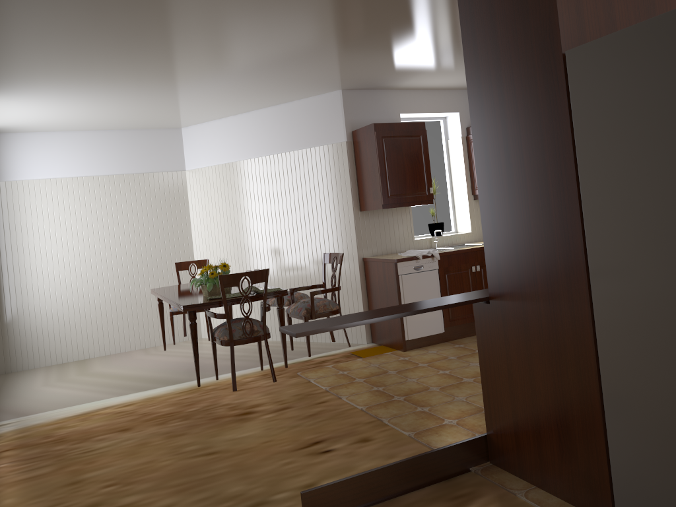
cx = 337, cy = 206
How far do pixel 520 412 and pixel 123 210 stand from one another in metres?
5.13

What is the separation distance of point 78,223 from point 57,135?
0.97 metres

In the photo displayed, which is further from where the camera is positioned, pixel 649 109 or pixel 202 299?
pixel 202 299

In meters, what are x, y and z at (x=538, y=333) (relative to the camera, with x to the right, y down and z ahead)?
(0.82, 0.52, 2.39)

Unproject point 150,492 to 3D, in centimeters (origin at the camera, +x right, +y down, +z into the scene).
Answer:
(-91, 139, 284)

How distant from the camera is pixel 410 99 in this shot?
5.95m

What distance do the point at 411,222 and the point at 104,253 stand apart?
334 cm

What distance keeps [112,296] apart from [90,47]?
11.4 feet

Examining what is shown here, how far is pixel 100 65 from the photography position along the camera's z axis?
4.04 metres

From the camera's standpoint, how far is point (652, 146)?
1868 mm

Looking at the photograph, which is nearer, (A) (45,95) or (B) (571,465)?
(B) (571,465)

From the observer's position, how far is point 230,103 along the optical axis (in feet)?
18.8

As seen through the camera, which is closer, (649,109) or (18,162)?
(649,109)

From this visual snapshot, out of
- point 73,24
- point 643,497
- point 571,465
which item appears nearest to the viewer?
point 643,497

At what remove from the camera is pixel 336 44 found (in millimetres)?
4132

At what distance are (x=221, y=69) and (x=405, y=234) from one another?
8.04 ft

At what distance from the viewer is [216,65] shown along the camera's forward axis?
4354 mm

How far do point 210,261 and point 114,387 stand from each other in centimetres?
198

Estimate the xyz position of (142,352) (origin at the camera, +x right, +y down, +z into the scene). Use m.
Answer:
(-2.11, 1.57, 6.29)

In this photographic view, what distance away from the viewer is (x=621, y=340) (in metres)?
2.04

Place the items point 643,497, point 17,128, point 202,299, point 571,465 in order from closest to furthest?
point 643,497 < point 571,465 < point 202,299 < point 17,128

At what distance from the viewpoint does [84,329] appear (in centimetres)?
624

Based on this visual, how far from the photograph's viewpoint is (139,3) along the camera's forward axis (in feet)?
10.00
